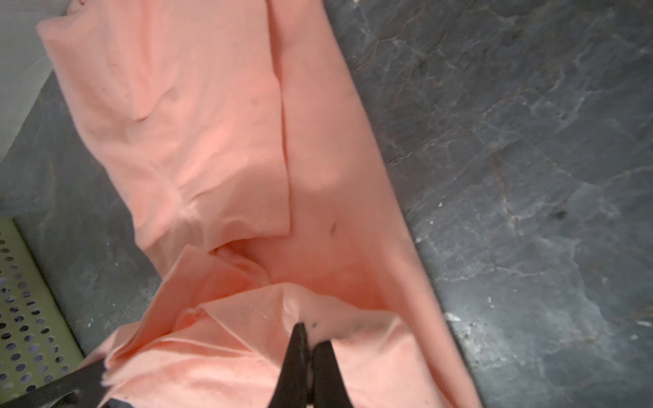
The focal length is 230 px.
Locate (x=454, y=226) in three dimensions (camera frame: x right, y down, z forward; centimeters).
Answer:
(7.8, 1.1, 12.4)

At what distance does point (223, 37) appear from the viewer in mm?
148

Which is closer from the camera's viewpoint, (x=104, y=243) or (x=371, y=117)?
(x=371, y=117)

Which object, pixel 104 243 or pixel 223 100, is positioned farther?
pixel 104 243

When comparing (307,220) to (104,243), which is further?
(104,243)

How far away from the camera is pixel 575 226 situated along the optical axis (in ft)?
0.34

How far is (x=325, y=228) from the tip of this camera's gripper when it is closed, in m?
0.07

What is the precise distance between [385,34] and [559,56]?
0.08 metres

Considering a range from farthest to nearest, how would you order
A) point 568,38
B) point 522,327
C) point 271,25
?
point 271,25
point 522,327
point 568,38

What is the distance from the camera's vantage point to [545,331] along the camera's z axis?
116 mm

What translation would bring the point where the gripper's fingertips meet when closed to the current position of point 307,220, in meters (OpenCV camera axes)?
(-0.002, -0.040, 0.058)

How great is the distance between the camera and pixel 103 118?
204 mm

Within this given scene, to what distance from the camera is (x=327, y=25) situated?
0.13m

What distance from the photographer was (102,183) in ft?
0.83

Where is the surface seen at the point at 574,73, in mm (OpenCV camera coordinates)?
(113, -53, 98)

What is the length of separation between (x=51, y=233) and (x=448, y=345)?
48.8 cm

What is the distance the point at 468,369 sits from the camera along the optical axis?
5.22 inches

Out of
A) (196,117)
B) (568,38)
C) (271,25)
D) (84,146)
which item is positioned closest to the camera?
(568,38)

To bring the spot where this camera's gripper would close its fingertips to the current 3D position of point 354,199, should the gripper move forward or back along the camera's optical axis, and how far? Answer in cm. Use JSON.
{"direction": "forward", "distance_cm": 4.6}

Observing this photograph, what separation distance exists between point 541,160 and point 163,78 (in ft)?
0.79

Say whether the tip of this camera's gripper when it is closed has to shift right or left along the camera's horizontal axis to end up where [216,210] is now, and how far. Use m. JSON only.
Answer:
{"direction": "left", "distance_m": 0.069}

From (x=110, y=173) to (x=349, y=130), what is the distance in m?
0.22

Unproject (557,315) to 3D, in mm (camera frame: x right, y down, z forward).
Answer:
(121, 51, 113)

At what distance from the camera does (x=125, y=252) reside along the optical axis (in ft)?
0.84

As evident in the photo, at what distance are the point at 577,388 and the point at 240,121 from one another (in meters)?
0.23

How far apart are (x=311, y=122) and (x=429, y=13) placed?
0.08 metres

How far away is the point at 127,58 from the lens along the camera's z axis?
0.18 metres
